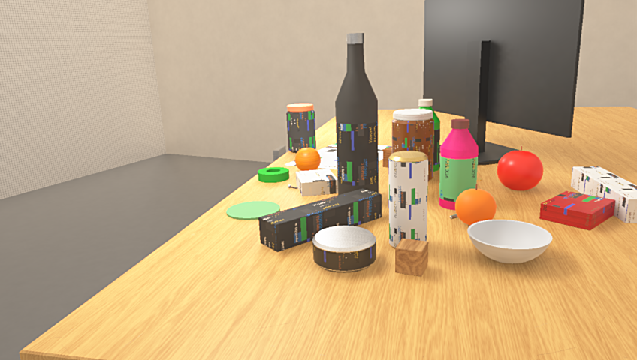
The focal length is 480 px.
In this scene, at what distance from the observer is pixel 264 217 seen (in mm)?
711

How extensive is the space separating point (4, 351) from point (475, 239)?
183.4cm

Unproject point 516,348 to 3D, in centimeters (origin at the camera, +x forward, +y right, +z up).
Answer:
(45.4, 18.5, -15.8)

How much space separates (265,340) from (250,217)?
36.6 cm

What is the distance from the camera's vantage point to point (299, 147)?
1331 mm

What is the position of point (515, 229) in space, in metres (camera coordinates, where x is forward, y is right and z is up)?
(0.679, 0.277, -0.069)

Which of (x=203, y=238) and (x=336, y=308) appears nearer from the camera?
(x=336, y=308)

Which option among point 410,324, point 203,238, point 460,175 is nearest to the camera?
point 410,324

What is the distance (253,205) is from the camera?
89.5cm

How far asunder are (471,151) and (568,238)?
201 millimetres

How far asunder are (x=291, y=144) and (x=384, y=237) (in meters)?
0.66

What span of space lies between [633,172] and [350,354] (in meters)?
0.86

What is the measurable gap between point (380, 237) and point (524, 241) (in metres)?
0.20

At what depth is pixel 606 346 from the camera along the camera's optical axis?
0.45 meters

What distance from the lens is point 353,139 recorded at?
0.84 meters

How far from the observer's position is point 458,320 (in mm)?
503

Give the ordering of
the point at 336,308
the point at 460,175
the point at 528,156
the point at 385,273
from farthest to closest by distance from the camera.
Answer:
the point at 528,156 > the point at 460,175 > the point at 385,273 > the point at 336,308

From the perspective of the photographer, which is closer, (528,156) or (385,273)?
(385,273)

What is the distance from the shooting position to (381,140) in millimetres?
1473

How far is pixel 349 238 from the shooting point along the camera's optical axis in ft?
2.09

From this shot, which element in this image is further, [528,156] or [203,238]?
[528,156]

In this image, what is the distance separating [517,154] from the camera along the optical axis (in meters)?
0.90

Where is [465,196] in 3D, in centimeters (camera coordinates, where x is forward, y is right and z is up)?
(74.6, 22.6, -2.5)
